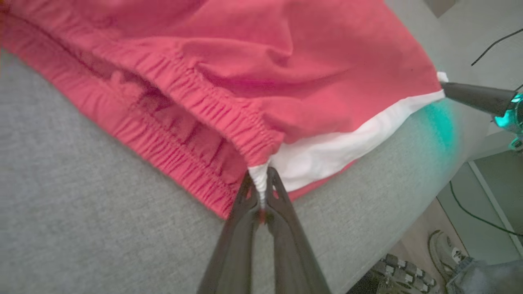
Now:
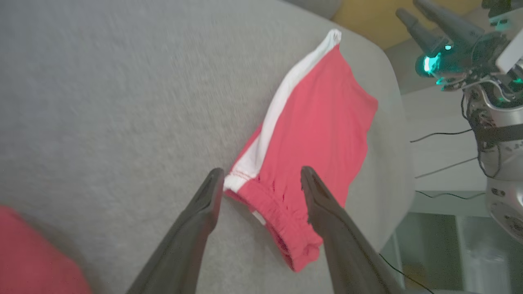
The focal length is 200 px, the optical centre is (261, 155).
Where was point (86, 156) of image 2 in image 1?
out of view
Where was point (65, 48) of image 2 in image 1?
out of view
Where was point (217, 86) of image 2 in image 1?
out of view
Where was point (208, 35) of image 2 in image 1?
out of view
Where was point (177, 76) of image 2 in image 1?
out of view
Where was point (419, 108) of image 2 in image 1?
[454, 26]
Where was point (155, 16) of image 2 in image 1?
out of view
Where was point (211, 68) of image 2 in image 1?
out of view
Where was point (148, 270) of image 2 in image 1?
on the gripper
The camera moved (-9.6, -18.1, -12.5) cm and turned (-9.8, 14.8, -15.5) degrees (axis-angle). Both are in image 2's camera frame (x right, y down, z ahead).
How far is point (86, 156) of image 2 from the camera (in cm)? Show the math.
Match in image 1: out of view, so can't triangulate
Depth by eye: about 11.8 cm
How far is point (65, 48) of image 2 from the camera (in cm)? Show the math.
Match in image 1: out of view, so can't triangulate
Depth by eye: about 11.6 cm
